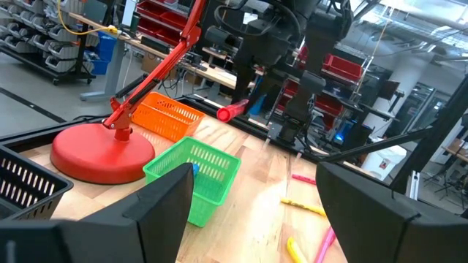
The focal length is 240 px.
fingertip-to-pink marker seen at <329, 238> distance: 37.3 cm.
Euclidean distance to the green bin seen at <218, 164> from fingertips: 33.3 cm.
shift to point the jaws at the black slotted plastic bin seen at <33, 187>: Left: 22.6 cm / down: 8.3 cm.
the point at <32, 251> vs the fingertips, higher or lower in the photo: Lower.
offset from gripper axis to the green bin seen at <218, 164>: Left: 4.4 cm / down: 14.7 cm.
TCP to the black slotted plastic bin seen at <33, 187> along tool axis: 11.7 cm.
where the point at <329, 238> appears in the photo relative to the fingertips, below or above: Below.
